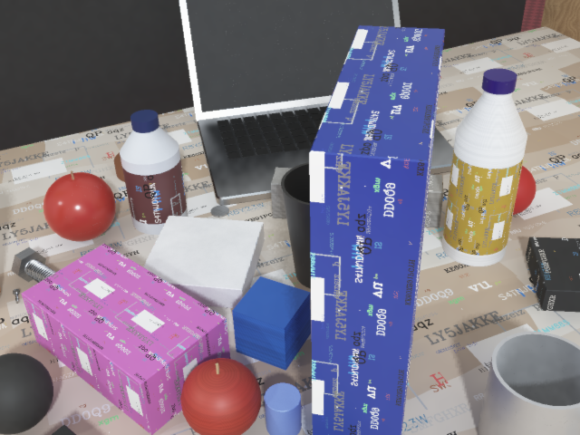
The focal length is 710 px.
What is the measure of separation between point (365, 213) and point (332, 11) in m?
0.724

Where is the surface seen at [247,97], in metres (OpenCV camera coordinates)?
(-0.061, -0.175, 1.039)

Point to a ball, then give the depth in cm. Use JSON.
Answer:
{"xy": [11, 393], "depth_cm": 56.0}

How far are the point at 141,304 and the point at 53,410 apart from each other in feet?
0.395

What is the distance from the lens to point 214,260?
2.430 ft

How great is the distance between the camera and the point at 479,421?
58.5 cm

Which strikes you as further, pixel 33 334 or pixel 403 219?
pixel 33 334

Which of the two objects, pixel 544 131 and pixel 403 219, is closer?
pixel 403 219

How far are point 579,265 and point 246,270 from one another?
33.0cm

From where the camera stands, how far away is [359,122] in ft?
1.302

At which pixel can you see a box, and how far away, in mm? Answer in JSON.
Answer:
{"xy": [125, 333], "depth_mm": 603}

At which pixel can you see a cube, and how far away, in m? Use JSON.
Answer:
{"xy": [272, 322], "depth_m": 0.627}

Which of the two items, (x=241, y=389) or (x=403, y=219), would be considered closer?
(x=403, y=219)

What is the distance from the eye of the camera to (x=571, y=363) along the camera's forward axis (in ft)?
1.855

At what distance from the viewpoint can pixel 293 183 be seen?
722 mm

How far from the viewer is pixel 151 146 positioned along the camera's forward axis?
0.771 meters

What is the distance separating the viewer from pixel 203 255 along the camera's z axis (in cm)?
74.8

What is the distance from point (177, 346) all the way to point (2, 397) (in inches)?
5.66

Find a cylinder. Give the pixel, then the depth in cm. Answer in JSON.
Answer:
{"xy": [283, 410], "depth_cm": 56.9}

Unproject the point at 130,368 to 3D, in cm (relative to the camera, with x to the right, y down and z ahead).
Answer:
(-12.8, 12.2, 57.0)

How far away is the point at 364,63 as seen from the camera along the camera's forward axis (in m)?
0.461
